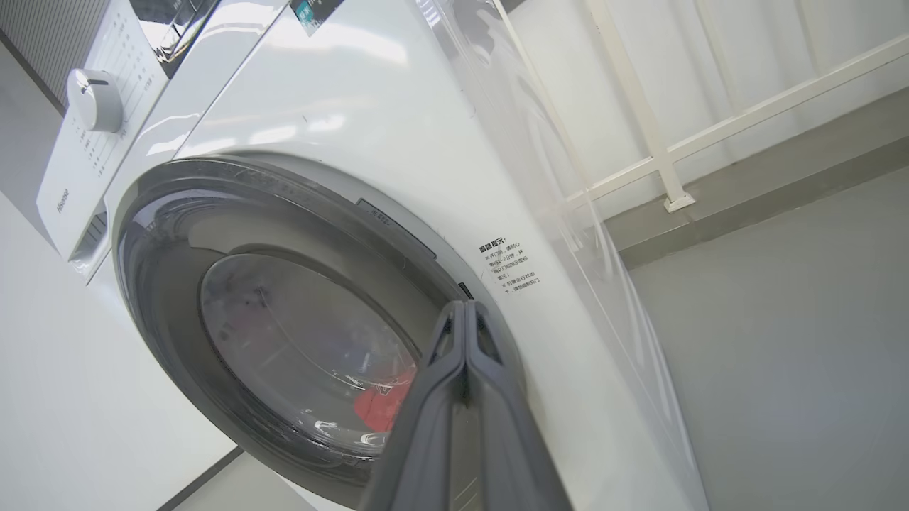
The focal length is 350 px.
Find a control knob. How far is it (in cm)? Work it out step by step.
Pixel: (95, 99)
Edge pixels: (95, 70), (95, 131)
Size in the image = 131 - 70 = 61 px
Actual size ~ 5.4 cm
Distance from the camera = focal length * actual size / size in the image = 350 * 5.4 / 61 = 31.0 cm
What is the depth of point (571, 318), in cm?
28.0
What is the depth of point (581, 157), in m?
1.153
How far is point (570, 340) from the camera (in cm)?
29.1
